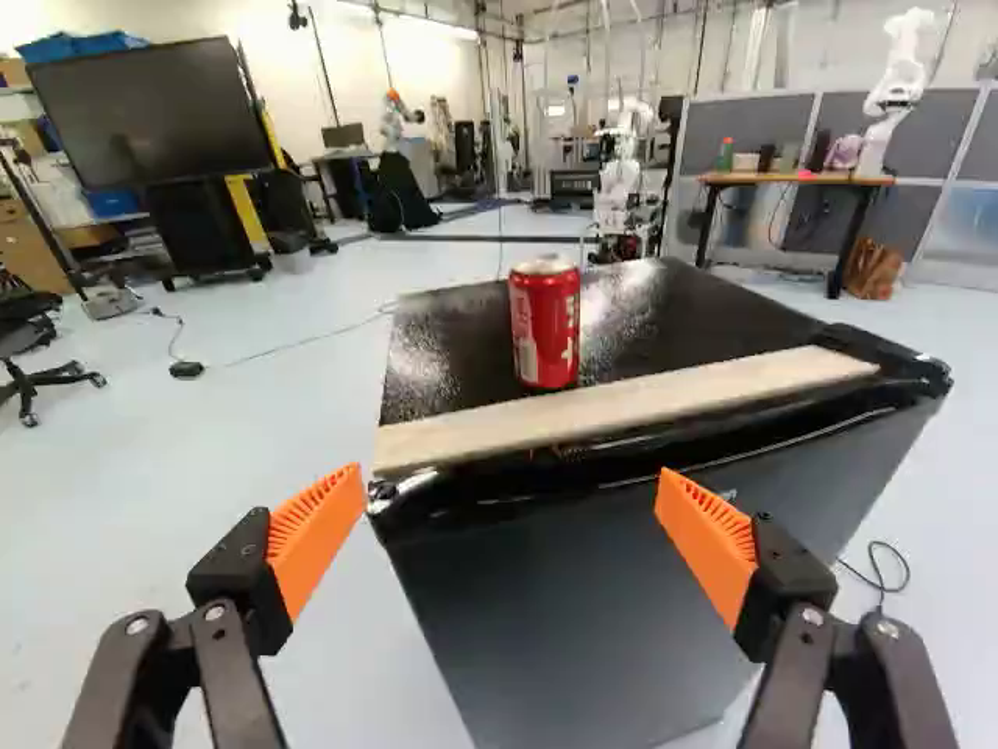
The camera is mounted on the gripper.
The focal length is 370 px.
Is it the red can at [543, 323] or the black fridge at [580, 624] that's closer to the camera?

The red can

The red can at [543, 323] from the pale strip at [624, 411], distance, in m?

0.097 m

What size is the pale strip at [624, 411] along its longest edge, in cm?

42.9 cm

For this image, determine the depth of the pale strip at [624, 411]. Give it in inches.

11.8 in

